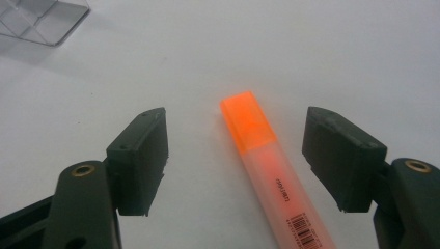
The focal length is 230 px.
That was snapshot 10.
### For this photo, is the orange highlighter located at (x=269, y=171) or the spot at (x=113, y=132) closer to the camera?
the orange highlighter located at (x=269, y=171)

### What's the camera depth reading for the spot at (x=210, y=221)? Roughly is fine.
approx. 13 cm

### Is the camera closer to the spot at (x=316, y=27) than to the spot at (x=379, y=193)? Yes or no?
no

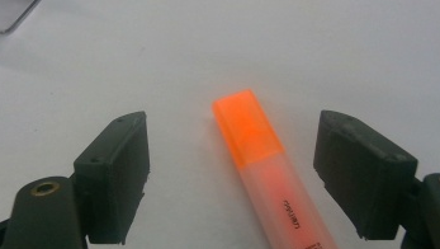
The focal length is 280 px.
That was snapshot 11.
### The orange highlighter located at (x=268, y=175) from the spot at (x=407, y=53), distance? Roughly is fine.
approx. 13 cm

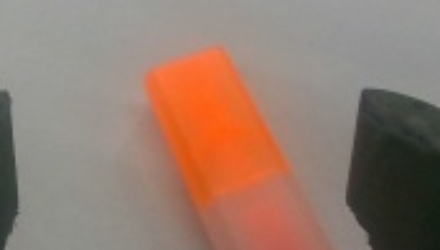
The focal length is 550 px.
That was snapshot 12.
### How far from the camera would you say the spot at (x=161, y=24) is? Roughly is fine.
approx. 17 cm

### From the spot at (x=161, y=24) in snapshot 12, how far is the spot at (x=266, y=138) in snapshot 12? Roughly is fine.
approx. 6 cm

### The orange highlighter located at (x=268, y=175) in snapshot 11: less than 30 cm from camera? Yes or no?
yes

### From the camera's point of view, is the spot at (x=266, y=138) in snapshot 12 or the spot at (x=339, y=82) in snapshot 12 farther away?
the spot at (x=339, y=82) in snapshot 12

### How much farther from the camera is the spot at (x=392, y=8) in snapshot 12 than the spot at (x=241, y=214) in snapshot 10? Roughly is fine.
5 cm

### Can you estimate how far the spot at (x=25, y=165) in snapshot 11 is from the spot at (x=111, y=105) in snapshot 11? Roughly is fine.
approx. 6 cm

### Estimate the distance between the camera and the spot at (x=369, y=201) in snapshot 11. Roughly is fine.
approx. 7 cm

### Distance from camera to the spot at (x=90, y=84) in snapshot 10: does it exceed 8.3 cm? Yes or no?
yes

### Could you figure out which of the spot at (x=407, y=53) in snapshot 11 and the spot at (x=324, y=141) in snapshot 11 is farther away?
the spot at (x=407, y=53) in snapshot 11

